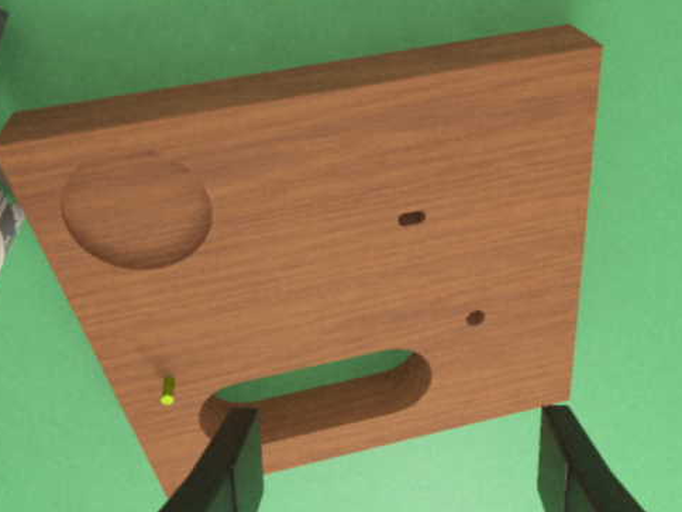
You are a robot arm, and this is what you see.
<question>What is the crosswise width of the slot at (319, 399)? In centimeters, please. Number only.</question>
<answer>4.3</answer>
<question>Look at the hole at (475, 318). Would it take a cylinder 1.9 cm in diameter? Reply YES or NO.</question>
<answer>NO</answer>
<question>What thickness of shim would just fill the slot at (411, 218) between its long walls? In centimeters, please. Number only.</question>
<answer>0.6</answer>
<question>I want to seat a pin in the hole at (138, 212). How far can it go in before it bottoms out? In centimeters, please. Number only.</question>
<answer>0.4</answer>
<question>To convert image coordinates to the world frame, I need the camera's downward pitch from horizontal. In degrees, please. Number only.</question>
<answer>54</answer>
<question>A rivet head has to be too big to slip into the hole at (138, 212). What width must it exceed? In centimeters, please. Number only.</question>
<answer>4.9</answer>
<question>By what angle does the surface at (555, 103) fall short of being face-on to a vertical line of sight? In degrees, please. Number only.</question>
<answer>0</answer>
